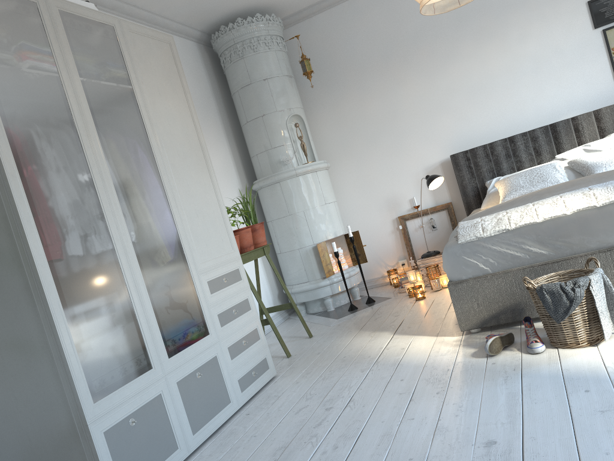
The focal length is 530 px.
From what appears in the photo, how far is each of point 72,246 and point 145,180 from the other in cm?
71

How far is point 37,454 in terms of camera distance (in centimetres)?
212

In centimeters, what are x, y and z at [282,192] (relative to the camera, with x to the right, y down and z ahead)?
(-22, -43, 479)

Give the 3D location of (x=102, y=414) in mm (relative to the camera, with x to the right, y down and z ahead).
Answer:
(-792, 673, 2055)

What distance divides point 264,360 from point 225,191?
2.00 metres

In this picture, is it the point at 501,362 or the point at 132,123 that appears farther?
the point at 132,123

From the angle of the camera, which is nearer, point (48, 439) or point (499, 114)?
point (48, 439)

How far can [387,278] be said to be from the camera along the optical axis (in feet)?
17.5

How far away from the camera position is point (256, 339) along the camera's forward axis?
3.22 m

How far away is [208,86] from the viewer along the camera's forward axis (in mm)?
4988

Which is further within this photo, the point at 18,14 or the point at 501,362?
the point at 18,14

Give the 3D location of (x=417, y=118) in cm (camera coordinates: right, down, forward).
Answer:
(104, -115, 501)

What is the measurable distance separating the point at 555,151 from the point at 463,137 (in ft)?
2.60

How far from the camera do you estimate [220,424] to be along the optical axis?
2.70 meters

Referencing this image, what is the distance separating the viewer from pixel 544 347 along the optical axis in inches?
96.2

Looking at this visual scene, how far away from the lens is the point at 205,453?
243 cm

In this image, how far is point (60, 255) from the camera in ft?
10.5

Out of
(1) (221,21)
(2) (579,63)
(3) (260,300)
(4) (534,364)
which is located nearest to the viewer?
(4) (534,364)

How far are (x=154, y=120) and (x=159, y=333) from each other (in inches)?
44.8

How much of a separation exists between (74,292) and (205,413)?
1.31 metres

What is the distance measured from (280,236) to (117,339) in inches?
81.8

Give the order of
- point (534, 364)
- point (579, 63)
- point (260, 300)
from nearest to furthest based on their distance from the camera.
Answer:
point (534, 364), point (260, 300), point (579, 63)

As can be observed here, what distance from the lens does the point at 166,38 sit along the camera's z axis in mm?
3153
